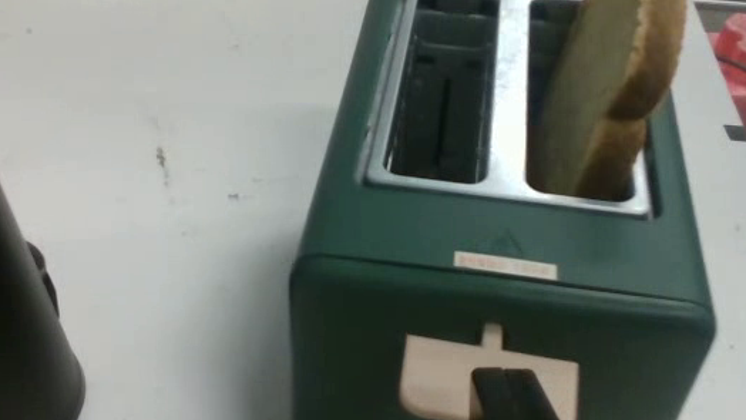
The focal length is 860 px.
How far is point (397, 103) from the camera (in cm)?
30.2
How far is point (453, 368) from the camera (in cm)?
24.7
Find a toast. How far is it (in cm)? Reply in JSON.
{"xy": [615, 66], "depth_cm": 26.5}
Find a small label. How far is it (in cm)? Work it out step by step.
Location: (470, 261)
Edge pixels: (455, 258), (556, 272)
Size in the image = sqrt((556 - 455)^2 + (272 - 258)^2) = 102 px
Actual size: about 2.9 cm
Distance from the camera = focal length * actual size / size in the image = 860 * 2.9 / 102 = 24.5 cm
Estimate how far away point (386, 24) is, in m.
0.336
